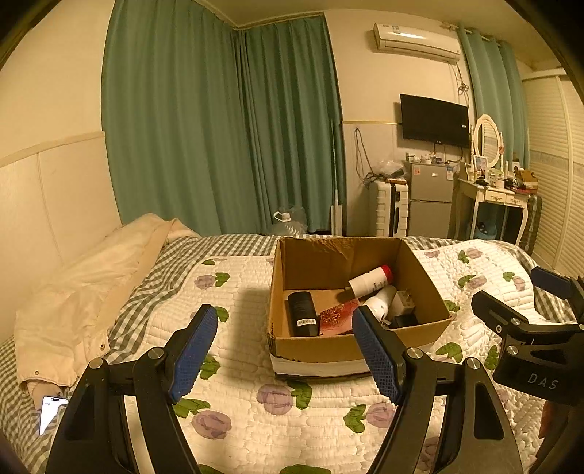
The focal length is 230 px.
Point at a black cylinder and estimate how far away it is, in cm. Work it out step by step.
Location: (301, 314)
Opposite edges: (289, 316), (316, 312)
Span in the image = sqrt((316 - 289)**2 + (316 - 312)**2) = 27 px
Actual span ~ 4.2 cm
Distance = focal length * actual span / span in the image = 230 * 4.2 / 27 = 35.8 cm
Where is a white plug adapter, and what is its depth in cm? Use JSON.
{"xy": [403, 303], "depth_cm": 30.2}
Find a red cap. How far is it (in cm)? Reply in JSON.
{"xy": [387, 273], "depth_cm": 35.4}
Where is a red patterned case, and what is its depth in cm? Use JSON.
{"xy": [334, 320], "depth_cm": 31.1}
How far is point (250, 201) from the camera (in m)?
2.18
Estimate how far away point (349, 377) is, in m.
0.26
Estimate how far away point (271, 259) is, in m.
0.50
